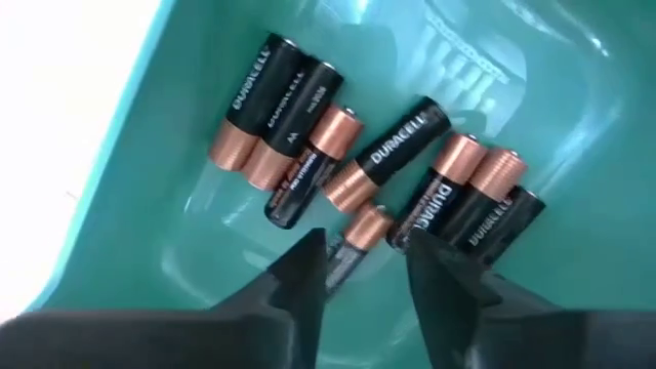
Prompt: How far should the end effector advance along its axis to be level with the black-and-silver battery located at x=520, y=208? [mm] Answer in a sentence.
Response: The remaining forward travel before the fingers are even with the black-and-silver battery located at x=520, y=208 is 13 mm.

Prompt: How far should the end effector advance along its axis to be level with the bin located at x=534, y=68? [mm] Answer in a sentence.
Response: The remaining forward travel before the fingers are even with the bin located at x=534, y=68 is 22 mm.

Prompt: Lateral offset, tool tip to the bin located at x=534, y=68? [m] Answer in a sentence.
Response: The sideways correction needed to align the end effector with the bin located at x=534, y=68 is 0.057 m to the right.

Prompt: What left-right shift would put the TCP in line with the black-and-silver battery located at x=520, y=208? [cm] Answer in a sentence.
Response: The off-center distance of the black-and-silver battery located at x=520, y=208 from the gripper centerline is 5.7 cm to the right.

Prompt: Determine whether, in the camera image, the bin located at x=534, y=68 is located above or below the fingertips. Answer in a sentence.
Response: The bin located at x=534, y=68 appears above the fingertips in the camera image.

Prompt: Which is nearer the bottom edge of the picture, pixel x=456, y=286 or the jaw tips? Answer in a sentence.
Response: Pixel x=456, y=286 is nearer the bottom of the picture than the jaw tips.

